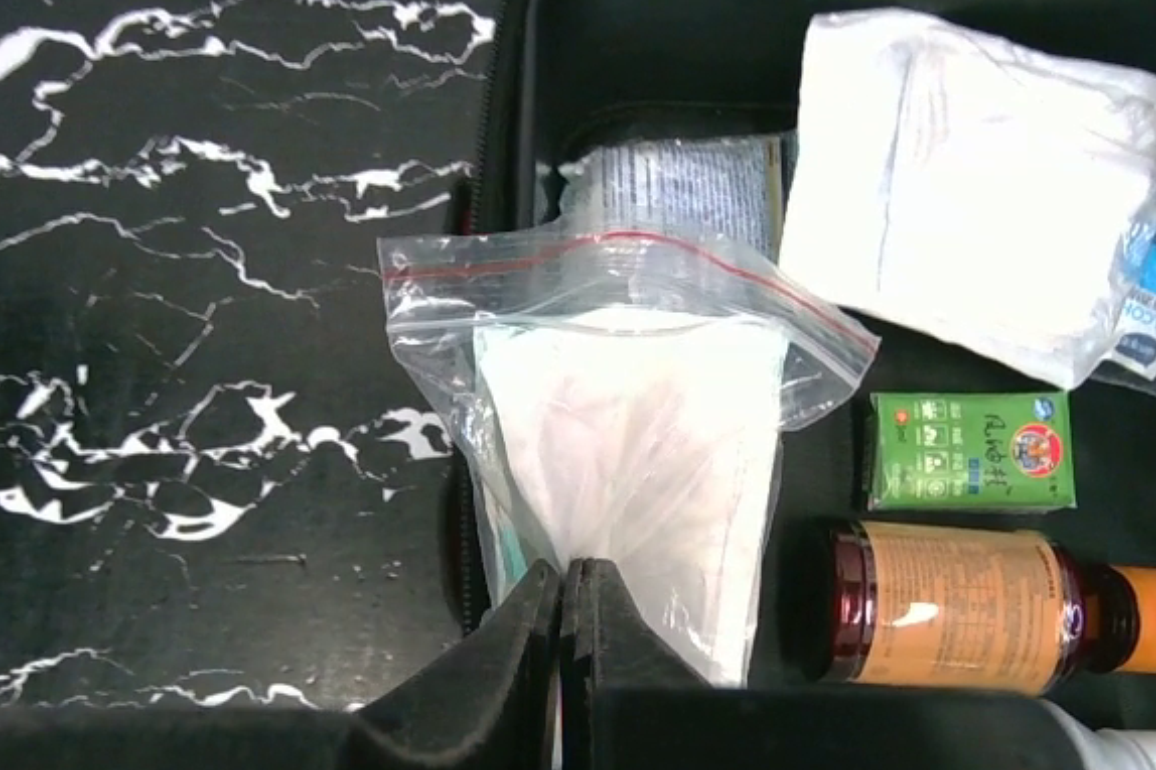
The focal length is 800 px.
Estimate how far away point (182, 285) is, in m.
0.26
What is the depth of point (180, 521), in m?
0.25
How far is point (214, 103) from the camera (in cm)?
27.4
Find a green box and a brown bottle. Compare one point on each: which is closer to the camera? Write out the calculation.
Green box: pixel (985, 452), depth ≈ 22.4 cm
Brown bottle: pixel (933, 605), depth ≈ 19.6 cm
Compare the depths: 19.6 < 22.4
Closer: brown bottle
